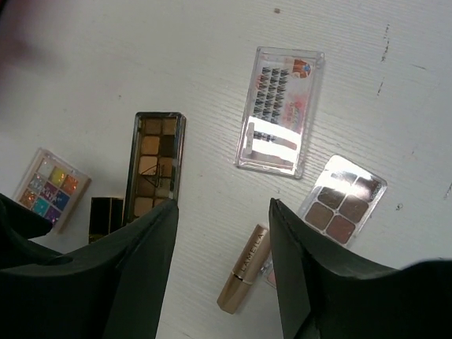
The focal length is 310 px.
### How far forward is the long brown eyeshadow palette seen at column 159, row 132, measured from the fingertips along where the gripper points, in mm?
148 mm in the pointing direction.

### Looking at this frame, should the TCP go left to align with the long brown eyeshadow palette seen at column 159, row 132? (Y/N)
Y

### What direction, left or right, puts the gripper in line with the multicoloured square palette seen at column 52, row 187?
Looks like left.

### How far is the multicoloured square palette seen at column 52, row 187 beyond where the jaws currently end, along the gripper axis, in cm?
Something like 11.7 cm.

